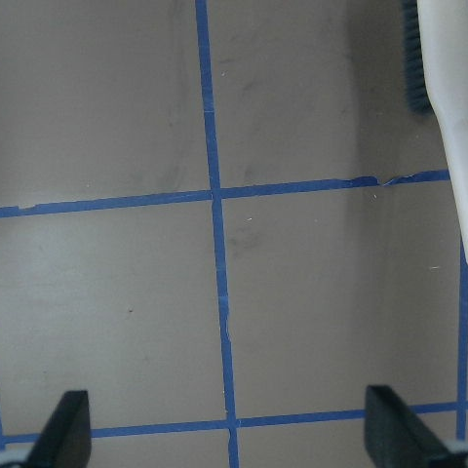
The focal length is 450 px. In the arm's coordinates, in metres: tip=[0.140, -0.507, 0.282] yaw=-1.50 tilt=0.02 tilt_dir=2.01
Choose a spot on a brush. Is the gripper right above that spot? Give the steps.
Brush: at (451, 98)
Where the gripper would land: (209, 264)
Error right in the picture ≈ 0.197 m
Error up in the picture ≈ 0.143 m
Picture right, in the arm's axes = (cos(yaw), sin(yaw)) = (cos(-1.50), sin(-1.50)) = (0.071, -0.997)
Picture up, in the arm's axes = (-sin(yaw), cos(yaw)) = (0.997, 0.071)
Move = error right × picture right + error up × picture up = 0.197 × (0.071, -0.997) + 0.143 × (0.997, 0.071) = (0.157, -0.186) m
New position = tip + move = (0.140, -0.507) + (0.157, -0.186) = (0.297, -0.693) m
Distance to move = √(0.157² + (-0.186)²) = 0.243 m
Lined up (within 0.02 m)? 0.243 ≥ 0.02, so no
